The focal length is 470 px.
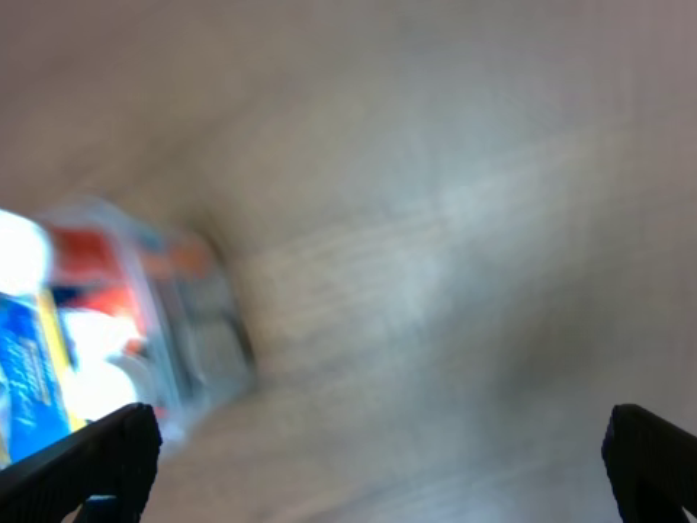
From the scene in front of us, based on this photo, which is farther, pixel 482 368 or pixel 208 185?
pixel 208 185

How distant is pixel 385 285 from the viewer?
0.988 ft

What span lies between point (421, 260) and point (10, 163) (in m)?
0.34

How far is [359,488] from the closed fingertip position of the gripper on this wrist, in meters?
0.24

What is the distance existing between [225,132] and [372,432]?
225 mm

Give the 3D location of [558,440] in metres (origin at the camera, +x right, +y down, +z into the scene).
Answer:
(0.125, 0.107, 0.273)

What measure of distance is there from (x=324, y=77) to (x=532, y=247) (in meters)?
0.17

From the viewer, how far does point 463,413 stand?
0.946 ft

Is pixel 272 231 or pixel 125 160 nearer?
pixel 272 231

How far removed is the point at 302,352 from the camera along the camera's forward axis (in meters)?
0.32

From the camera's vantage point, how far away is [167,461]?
34.9 centimetres

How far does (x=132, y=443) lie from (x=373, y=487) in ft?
0.82

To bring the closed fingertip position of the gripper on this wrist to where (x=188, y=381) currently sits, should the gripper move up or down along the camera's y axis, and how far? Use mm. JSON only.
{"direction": "down", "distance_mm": 28}

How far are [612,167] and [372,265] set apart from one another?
6.03 inches

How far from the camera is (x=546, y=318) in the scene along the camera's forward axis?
274 millimetres

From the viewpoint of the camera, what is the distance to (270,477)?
326 millimetres

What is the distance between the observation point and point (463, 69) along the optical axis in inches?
11.21

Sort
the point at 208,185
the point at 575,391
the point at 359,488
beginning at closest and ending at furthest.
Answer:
the point at 575,391 < the point at 359,488 < the point at 208,185

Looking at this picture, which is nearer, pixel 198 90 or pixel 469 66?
pixel 469 66

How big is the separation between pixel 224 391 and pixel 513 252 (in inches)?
7.72

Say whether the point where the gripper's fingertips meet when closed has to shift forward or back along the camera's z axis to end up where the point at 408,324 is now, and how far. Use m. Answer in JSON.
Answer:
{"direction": "forward", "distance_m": 0.202}

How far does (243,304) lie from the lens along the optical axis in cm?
32.9

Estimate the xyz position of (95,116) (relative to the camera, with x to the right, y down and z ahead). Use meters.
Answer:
(-0.190, -0.109, 0.362)

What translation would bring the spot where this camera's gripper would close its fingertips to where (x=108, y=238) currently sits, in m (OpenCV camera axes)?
(-0.124, -0.046, 0.144)

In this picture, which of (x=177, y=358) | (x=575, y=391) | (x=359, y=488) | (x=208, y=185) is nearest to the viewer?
(x=177, y=358)

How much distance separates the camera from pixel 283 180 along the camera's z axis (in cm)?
31.9

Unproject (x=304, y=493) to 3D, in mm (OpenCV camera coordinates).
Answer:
(-29, 156, 319)
